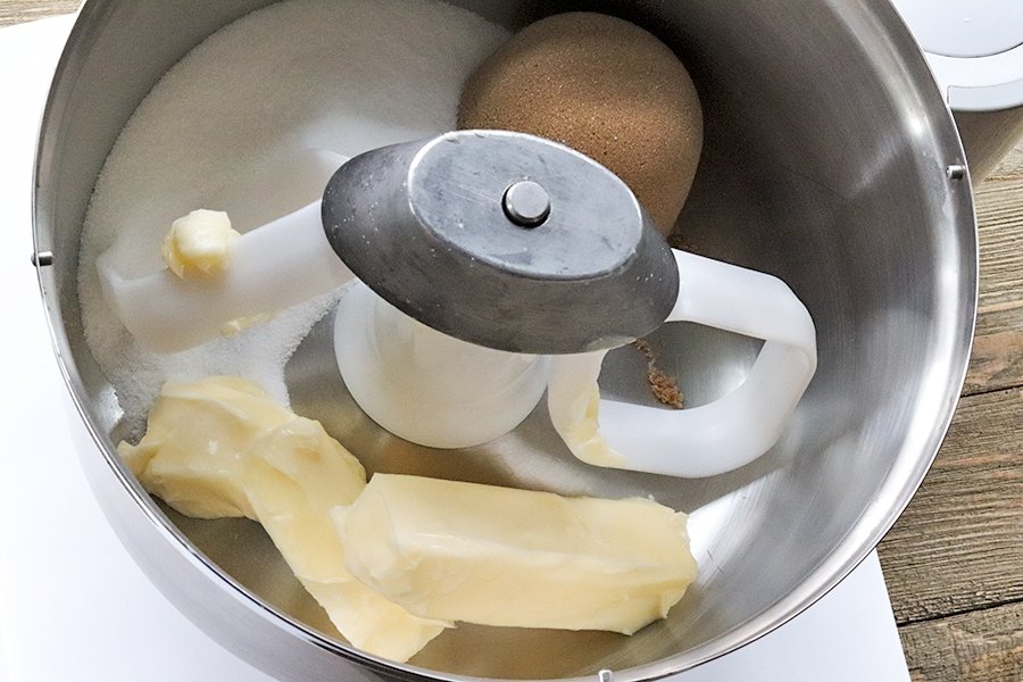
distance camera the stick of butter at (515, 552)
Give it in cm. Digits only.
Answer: 51.8
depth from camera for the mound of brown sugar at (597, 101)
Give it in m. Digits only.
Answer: 0.587
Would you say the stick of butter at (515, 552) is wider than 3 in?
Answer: nope
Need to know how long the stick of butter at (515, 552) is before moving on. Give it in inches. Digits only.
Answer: 4.5
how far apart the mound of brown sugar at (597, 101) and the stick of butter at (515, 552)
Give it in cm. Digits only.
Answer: 17.2
